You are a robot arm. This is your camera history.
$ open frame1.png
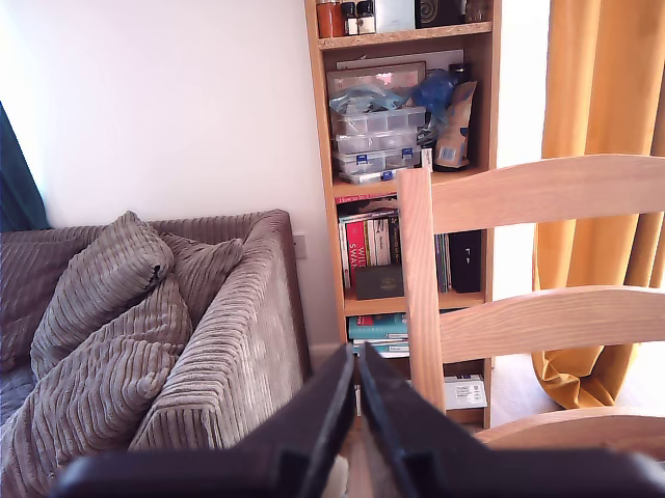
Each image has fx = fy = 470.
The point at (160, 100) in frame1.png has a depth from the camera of 132.3 cm.
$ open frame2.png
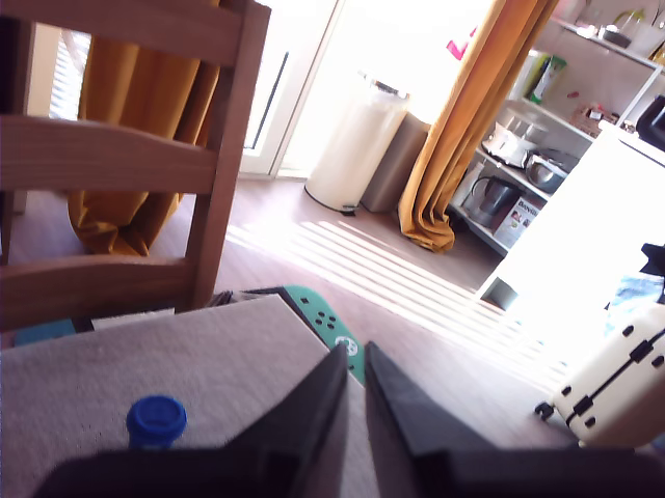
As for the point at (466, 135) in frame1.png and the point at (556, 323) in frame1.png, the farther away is the point at (466, 135) in frame1.png.
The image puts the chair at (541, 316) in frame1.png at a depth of 44.5 cm.
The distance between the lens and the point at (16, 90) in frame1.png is 130.9 cm.
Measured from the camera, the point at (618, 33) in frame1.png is 100.9 cm away.
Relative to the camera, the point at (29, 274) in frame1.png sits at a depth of 128.2 cm.
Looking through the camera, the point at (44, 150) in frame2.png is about 37.0 cm away.
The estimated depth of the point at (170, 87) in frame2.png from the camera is 113.6 cm.
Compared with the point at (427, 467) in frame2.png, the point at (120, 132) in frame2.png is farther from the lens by 33.4 cm.
